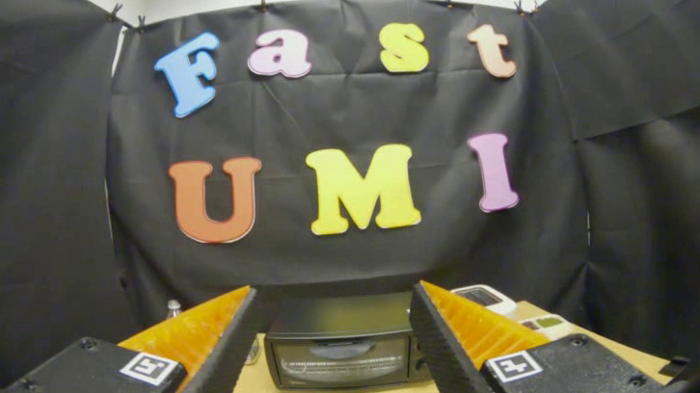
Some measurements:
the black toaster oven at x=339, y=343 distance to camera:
51 centimeters
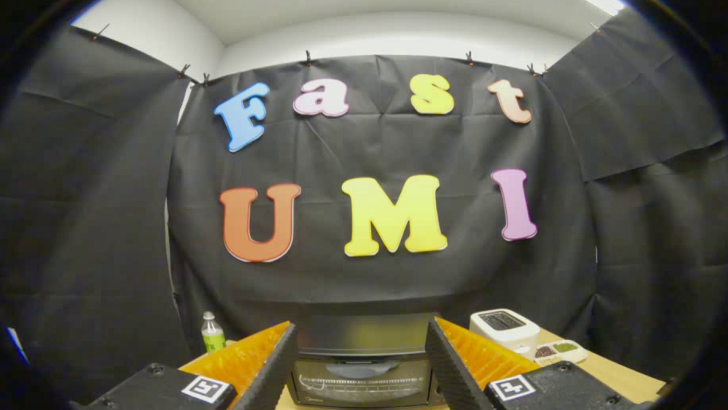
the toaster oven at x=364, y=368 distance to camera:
35 centimeters
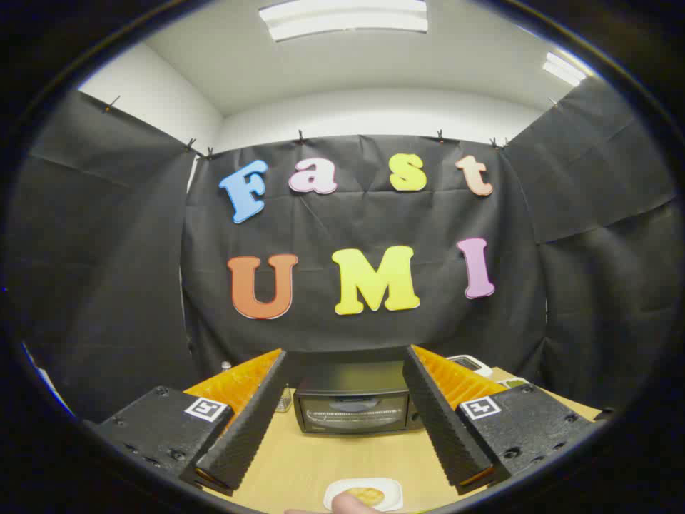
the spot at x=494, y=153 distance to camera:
113 centimeters
